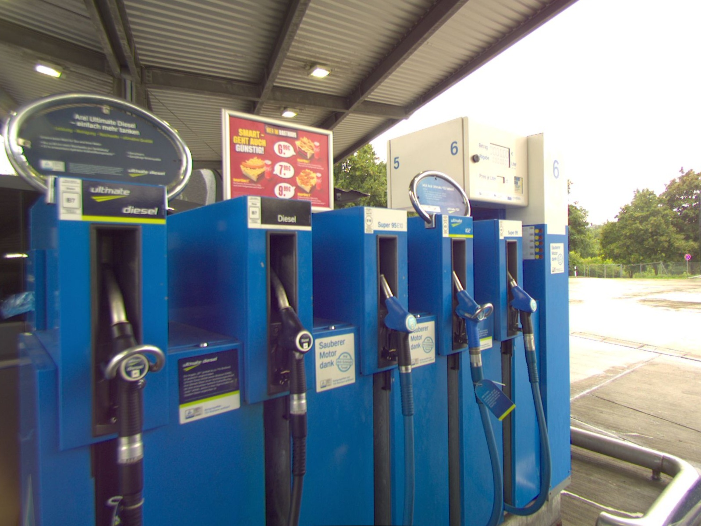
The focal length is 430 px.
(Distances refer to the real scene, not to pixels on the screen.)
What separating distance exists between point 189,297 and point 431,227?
4.47ft

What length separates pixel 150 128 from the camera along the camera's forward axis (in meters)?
1.08

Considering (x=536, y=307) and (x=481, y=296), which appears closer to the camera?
(x=536, y=307)

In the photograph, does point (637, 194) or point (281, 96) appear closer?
point (281, 96)

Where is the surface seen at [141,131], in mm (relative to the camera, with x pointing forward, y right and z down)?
(1045, -492, -300)

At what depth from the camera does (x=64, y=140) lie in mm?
13837

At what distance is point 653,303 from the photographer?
14.6m

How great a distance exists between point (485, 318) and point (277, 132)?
34.0ft

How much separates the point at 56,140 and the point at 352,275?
601 inches

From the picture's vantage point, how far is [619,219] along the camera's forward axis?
5127 centimetres

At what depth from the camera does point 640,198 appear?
51.1m

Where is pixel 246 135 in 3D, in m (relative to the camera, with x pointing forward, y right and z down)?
(1.50, -0.36, -0.42)

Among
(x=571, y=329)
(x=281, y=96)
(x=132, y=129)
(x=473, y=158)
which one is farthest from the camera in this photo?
(x=571, y=329)

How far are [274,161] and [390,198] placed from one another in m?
0.42

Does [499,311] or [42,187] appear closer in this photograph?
[42,187]

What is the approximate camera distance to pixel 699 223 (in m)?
47.5

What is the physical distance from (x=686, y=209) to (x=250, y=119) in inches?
2553

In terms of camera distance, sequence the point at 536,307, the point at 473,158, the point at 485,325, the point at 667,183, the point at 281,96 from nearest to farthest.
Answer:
the point at 281,96 < the point at 473,158 < the point at 485,325 < the point at 536,307 < the point at 667,183

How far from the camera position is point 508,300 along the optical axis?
15.6 metres

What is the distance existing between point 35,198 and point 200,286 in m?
0.82

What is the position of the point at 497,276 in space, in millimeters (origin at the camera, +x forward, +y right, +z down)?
(30657, 10469, 960)

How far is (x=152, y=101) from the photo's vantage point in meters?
1.03

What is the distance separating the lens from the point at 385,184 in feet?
5.13
